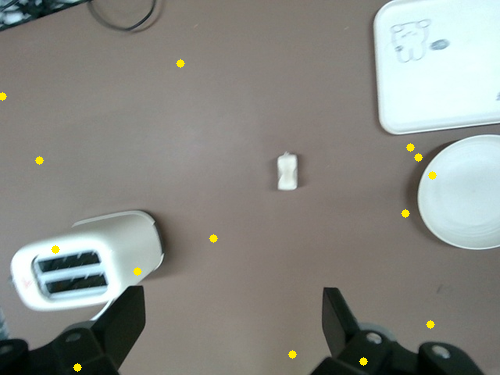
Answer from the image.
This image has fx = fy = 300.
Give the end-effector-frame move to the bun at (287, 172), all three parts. right 72 mm, up 62 mm, forward 390 mm
